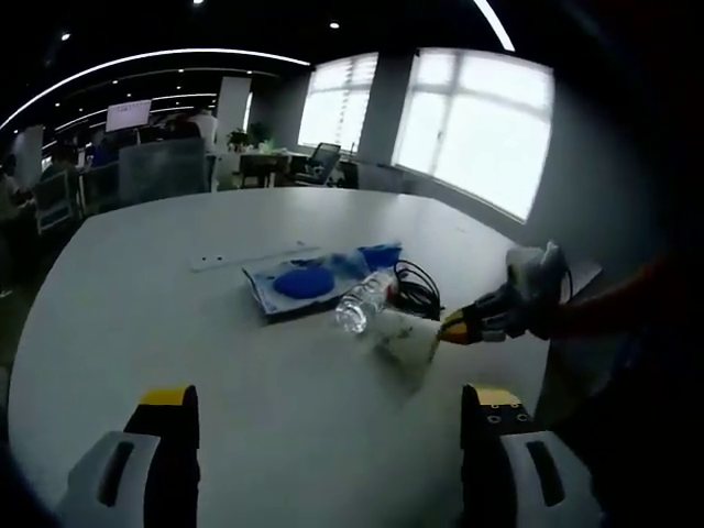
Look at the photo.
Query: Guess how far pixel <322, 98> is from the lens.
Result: The depth is 329.4 cm.
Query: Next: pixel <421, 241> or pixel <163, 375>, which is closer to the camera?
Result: Pixel <163, 375> is the nearer one.
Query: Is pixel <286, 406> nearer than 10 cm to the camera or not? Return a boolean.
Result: False
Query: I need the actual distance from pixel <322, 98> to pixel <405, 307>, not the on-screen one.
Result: Close to 442.0 cm.
